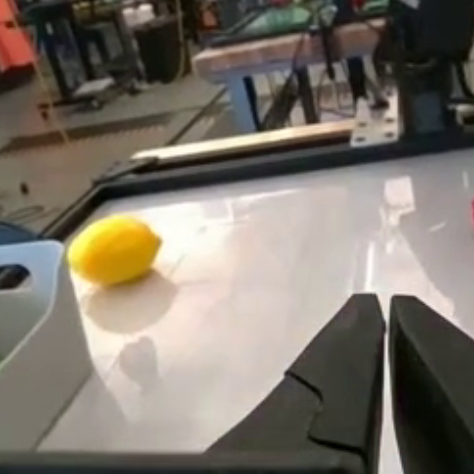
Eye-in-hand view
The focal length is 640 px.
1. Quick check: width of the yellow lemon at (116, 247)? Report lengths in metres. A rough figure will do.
0.06
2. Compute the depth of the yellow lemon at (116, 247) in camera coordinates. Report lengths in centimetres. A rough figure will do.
49
